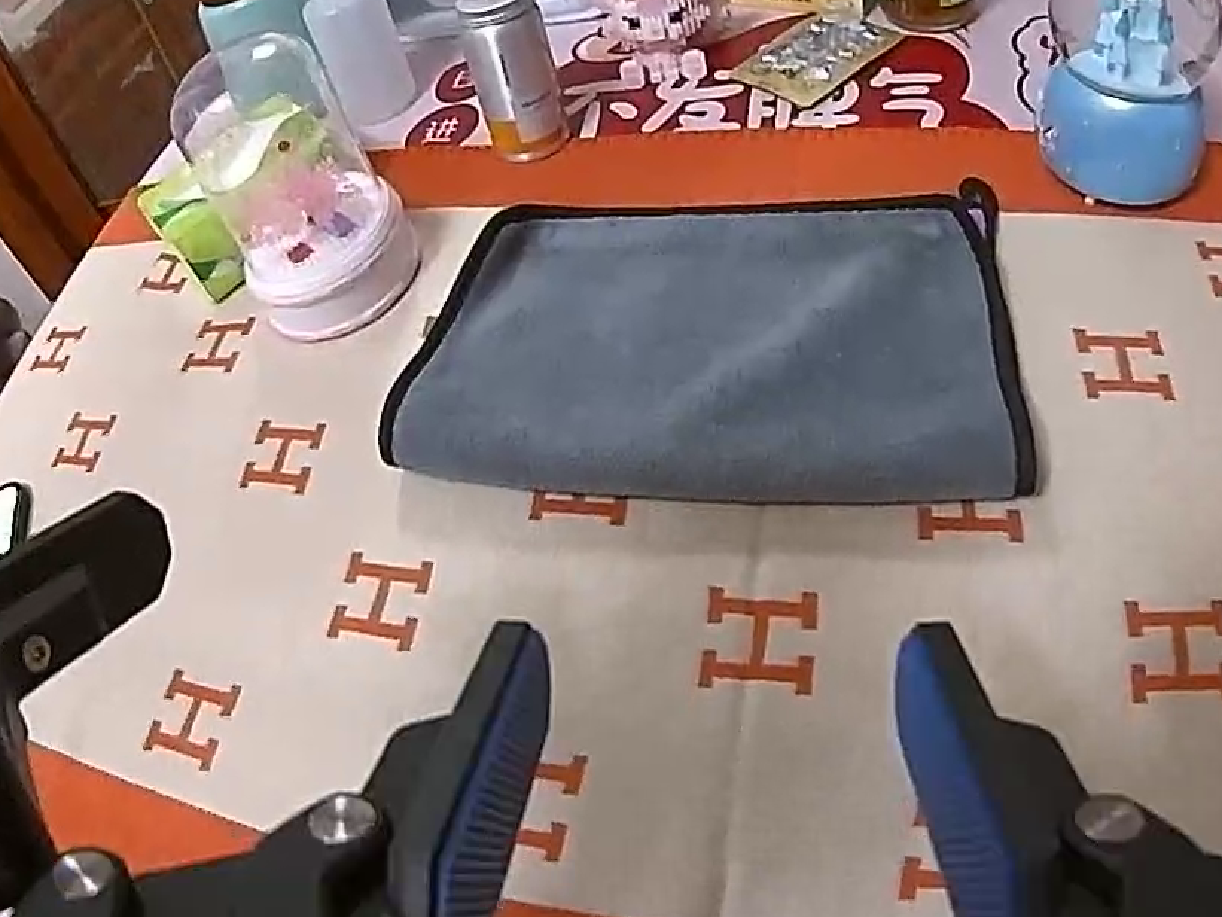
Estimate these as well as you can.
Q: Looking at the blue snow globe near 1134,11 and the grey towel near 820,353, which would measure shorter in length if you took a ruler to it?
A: the blue snow globe
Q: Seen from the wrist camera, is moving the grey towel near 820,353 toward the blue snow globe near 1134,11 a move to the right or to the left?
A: right
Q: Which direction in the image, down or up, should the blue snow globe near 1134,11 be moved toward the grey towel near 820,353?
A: down
